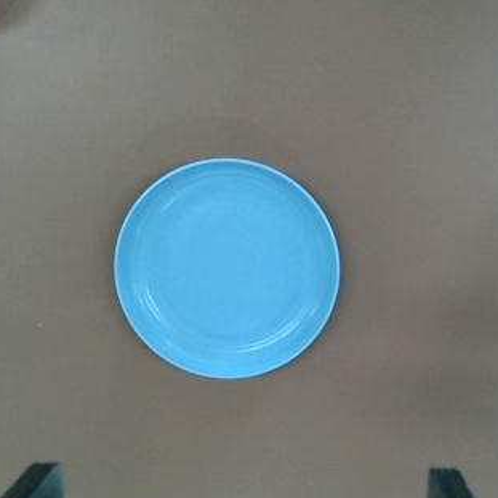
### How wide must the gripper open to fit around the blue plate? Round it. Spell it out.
twenty centimetres

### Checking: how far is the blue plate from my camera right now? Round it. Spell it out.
fifty-seven centimetres

